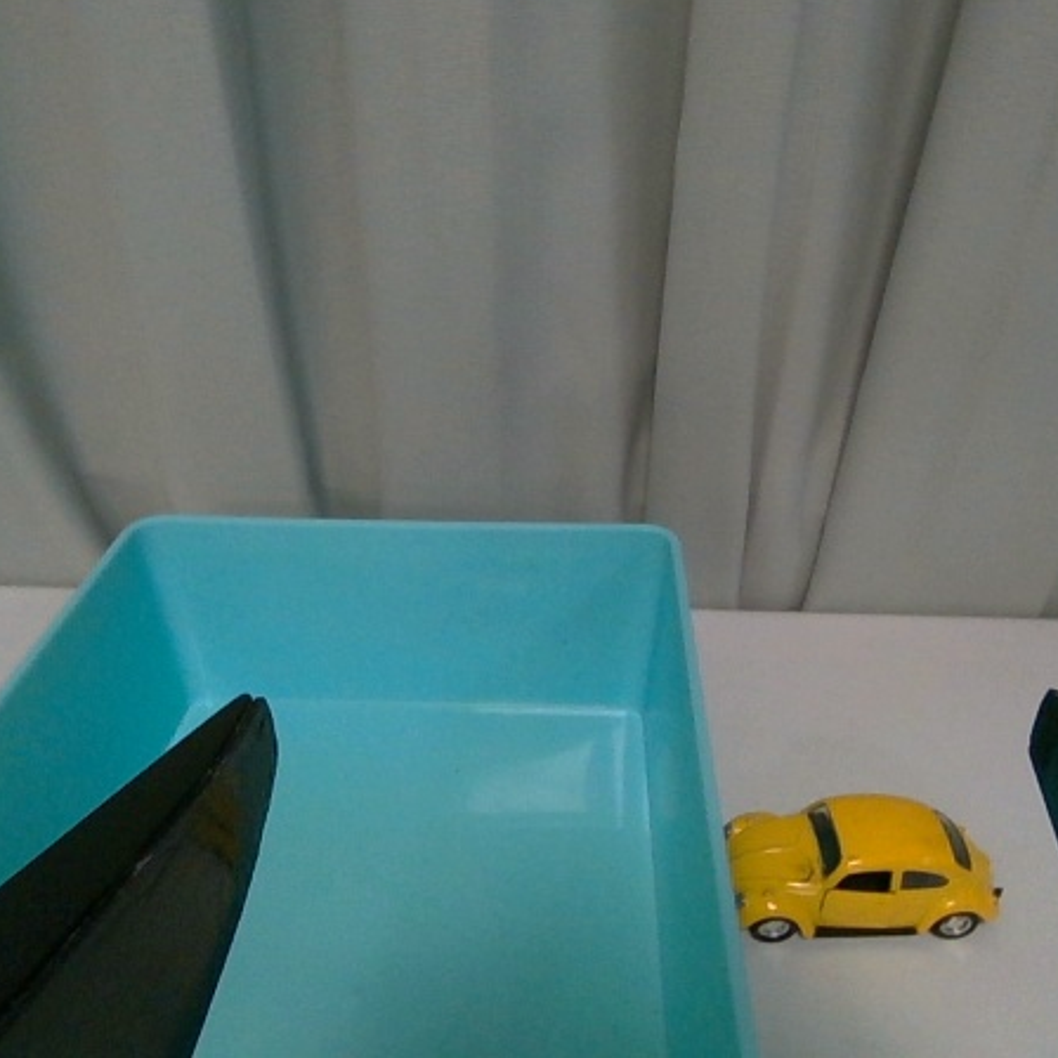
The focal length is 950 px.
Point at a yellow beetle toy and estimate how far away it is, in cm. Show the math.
Location: (860, 867)
Endpoints: (861, 794), (864, 935)
Apparent size = √((864 - 861)² + (935 - 794)²) = 141 px
True size ≈ 5.1 cm
Depth = focal length · true size / apparent size = 950 · 5.1 / 141 = 34.4 cm
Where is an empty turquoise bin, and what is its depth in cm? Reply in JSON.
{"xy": [686, 730], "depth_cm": 32.2}
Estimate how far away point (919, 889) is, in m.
0.341
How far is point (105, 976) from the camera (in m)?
0.069
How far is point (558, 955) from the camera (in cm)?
34.9
